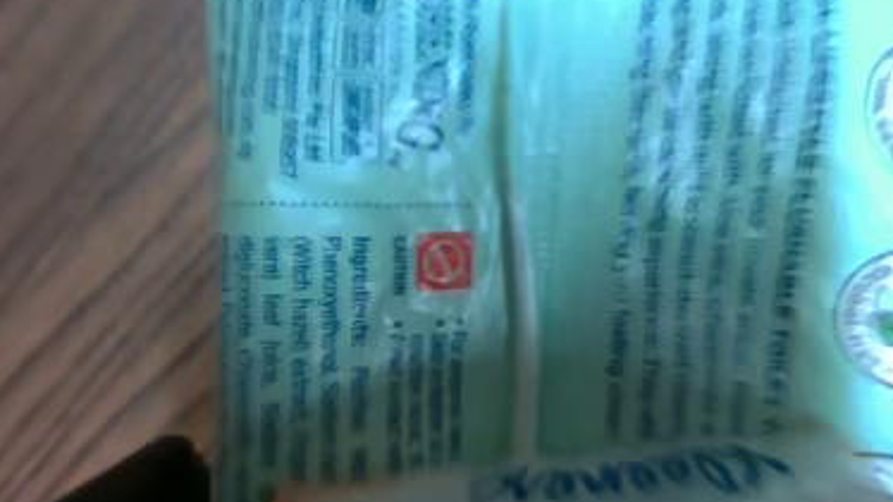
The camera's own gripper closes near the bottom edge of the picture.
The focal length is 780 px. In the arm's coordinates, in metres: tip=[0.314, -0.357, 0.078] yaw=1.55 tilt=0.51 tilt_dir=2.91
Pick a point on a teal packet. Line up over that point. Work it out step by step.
Teal packet: at (583, 58)
Going straight down, the gripper lands at: (484, 369)
Error right in the image: about 0.002 m
Error up in the image: about 0.045 m
Image right, in the arm's axes = (cos(yaw), sin(yaw)) = (cos(1.55), sin(1.55)) = (0.021, 1.000)
Image up, in the arm's axes = (-sin(yaw), cos(yaw)) = (-1.000, 0.021)
Move = error right * image right + error up * image up = 0.002 * (0.021, 1.000) + 0.045 * (-1.000, 0.021) = (-0.045, 0.003) m
New position = tip + move = (0.314, -0.357) + (-0.045, 0.003) = (0.269, -0.354) m
Length of the move = sqrt((-0.045)^2 + 0.003^2) = 0.045 m
Lined up before the move (within 0.02 m)? 0.045 >= 0.02, so no
